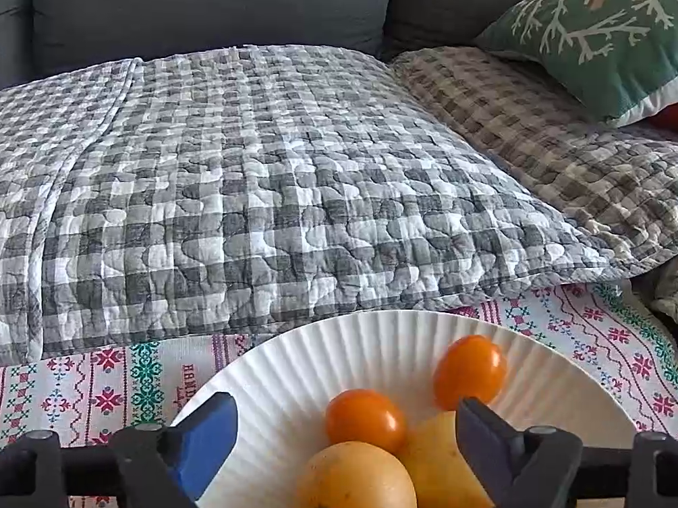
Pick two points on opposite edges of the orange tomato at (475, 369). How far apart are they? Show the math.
True size ≈ 3.4 cm
Edges: (434, 378), (506, 363)
Apparent size = √((506 − 434)² + (378 − 363)²) = 74 px
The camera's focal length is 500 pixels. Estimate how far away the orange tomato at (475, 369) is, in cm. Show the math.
Distance = focal length × true size ÷ apparent size = 500 × 3.4 ÷ 74 = 23.0 cm
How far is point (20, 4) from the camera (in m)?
0.573
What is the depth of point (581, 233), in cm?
32.4
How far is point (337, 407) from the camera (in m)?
0.213
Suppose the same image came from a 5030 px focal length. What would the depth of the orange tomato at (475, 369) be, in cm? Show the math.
Distance = focal length × true size ÷ apparent size = 5030 × 3.4 ÷ 74 = 231.1 cm
